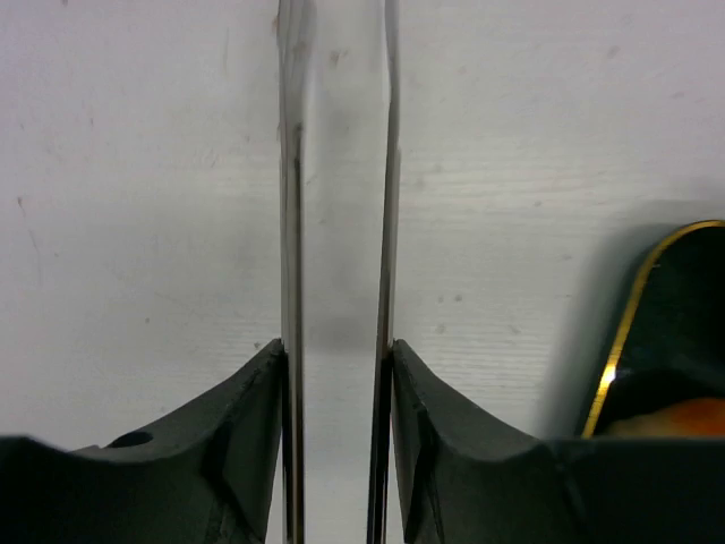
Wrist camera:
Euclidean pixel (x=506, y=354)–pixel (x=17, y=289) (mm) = 230
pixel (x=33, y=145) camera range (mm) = 195
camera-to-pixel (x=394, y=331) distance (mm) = 205
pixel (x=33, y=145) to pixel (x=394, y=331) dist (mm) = 183
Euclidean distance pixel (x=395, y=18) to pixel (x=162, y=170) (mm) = 122
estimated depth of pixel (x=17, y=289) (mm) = 203
